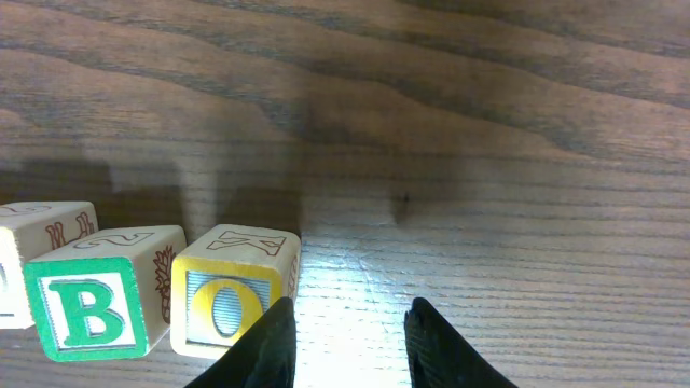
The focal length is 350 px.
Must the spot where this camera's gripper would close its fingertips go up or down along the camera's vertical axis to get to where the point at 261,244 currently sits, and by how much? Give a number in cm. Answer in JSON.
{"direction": "up", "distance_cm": 1.8}

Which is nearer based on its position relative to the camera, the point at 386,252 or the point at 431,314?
the point at 431,314

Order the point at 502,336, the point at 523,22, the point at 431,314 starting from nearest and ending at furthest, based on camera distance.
the point at 431,314, the point at 523,22, the point at 502,336

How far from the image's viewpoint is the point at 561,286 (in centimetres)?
12.5

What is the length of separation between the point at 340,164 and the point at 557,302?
0.09 metres

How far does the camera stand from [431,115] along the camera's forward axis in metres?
0.11

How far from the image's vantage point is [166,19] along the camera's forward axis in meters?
0.11

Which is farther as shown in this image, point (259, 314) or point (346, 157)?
point (346, 157)

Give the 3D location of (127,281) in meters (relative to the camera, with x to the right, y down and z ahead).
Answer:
(-0.059, 0.024, 0.093)

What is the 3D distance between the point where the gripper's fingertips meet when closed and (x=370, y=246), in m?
0.03

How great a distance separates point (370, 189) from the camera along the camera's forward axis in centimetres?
11.8

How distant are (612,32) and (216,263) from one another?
0.14 metres

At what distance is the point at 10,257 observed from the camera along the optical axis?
9.2cm

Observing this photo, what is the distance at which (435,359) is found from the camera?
0.220 feet

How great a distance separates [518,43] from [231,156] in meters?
0.10

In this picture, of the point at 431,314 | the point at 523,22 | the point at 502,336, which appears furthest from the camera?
the point at 502,336

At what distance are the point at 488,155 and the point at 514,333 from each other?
0.07 meters

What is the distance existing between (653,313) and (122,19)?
208 mm

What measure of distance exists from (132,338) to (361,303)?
0.07m

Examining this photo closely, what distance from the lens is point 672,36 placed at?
10.8 cm

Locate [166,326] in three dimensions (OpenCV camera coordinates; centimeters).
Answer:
(-5.5, 4.0, 10.6)

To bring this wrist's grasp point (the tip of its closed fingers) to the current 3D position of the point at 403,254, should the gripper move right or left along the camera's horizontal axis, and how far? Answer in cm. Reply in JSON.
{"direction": "right", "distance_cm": 2.1}

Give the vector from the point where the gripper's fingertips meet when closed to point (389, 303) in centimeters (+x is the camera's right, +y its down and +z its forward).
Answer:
(1.6, 0.6, 3.1)

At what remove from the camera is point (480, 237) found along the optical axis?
0.12m

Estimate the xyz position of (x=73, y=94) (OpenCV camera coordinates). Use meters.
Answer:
(-0.089, -0.032, 0.113)

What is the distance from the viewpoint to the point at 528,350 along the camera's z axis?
130 millimetres
